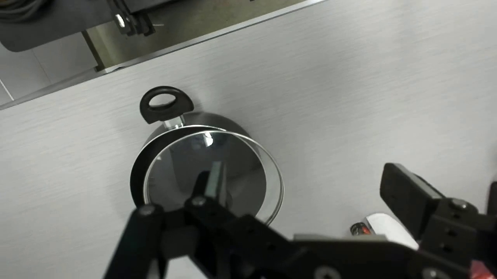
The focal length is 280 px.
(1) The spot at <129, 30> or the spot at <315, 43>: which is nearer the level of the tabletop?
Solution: The spot at <315, 43> is lower.
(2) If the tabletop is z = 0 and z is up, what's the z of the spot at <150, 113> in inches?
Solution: Its height is 4.3 inches.
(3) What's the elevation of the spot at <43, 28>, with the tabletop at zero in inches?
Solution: Its height is 1.0 inches.
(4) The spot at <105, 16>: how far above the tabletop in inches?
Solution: It's 1.3 inches up.
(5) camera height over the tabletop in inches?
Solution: The camera is at 21.5 inches.
